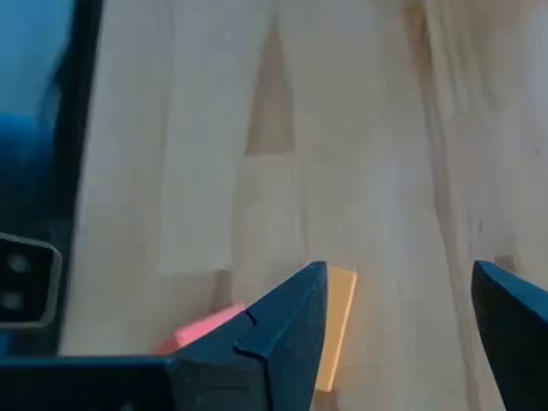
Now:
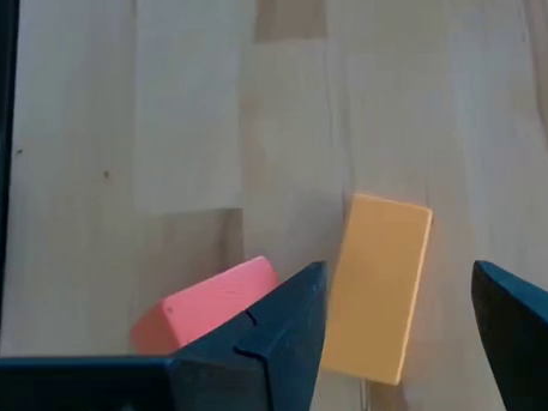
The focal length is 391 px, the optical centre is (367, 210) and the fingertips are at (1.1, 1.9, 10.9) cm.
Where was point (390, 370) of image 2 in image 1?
[325, 381]
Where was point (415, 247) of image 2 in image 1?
[344, 300]
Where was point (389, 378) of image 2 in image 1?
[324, 386]
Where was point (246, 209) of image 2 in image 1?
[234, 271]
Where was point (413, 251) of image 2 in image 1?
[342, 302]
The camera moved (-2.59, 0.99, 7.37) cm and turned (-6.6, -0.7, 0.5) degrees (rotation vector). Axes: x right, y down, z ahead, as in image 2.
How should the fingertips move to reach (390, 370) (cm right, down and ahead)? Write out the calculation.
In image 1: (325, 381)
Lens distortion: small
Without the rotation = (325, 381) rotated by (6.6, 0.7, -0.5) degrees = (333, 330)
Shift in x = 333 - 390 = -57 px
Pixels from centre = 333 - 367 = -34 px
Depth = (focal length · move right - pixels from centre · move ahead) / shift = (391 · (-2.59) - (-34) · 7.37) / (-57) = (-1012.69 - (-250.58)) / (-57) = -762.11 / (-57) = 13.4 cm
Right of the camera = (x - centre x) · depth / focal length = (390 - 367) · 13.4 / 391 = 0.8 cm
Down from the camera = (y - centre y) · depth / focal length = (370 - 210) · 13.4 / 391 = 5.5 cm
From the fingertips = (right, down, depth) - fingertips = (0.8, 5.5, 13.4) - (1.1, 1.9, 10.9) = (-0.3, 3.6, 2.5) cm
Between the fingers? no
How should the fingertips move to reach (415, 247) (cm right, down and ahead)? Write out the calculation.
In image 1: (344, 300)
Lens distortion: small
Without the rotation = (344, 300) rotated by (6.6, 0.7, -0.5) degrees = (350, 254)
Shift in x = 350 - 415 = -65 px
Pixels from centre = 350 - 367 = -17 px
Depth = (focal length · move right - pixels from centre · move ahead) / shift = (391 · (-2.59) - (-17) · 7.37) / (-65) = (-1012.69 - (-125.29)) / (-65) = -887.4 / (-65) = 13.7 cm
Right of the camera = (x - centre x) · depth / focal length = (415 - 367) · 13.7 / 391 = 1.7 cm
Down from the camera = (y - centre y) · depth / focal length = (247 - 210) · 13.7 / 391 = 1.3 cm
From the fingertips = (right, down, depth) - fingertips = (1.7, 1.3, 13.7) - (1.1, 1.9, 10.9) = (0.6, -0.6, 2.8) cm
Between the fingers? no
